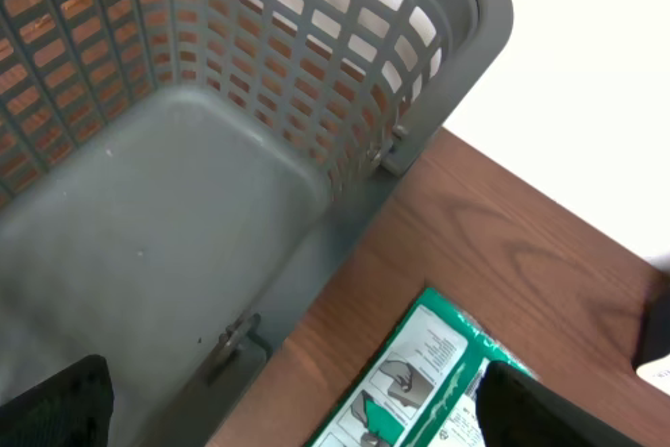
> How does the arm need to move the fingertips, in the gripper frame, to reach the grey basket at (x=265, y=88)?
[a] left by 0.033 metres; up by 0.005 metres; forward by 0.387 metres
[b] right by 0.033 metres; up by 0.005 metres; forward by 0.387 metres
a
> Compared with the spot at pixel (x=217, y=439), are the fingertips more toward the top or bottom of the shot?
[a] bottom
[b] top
b
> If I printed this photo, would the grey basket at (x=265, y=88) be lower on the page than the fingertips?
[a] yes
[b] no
b
